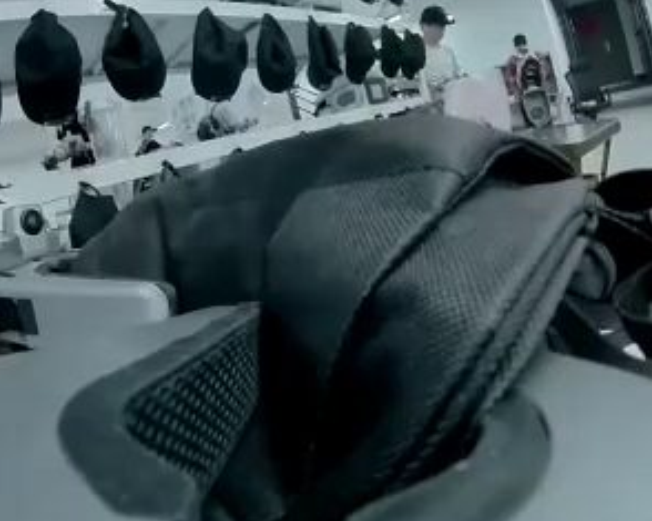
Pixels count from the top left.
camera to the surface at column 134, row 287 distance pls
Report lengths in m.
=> Approx. 0.138 m.
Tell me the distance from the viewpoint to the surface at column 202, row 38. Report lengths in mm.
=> Approx. 708 mm.
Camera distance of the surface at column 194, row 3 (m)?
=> Approx. 0.704 m.
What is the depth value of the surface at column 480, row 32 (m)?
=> Approx. 3.749 m.
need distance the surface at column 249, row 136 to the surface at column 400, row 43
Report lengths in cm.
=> Approx. 96.3 cm.
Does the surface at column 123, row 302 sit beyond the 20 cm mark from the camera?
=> No.
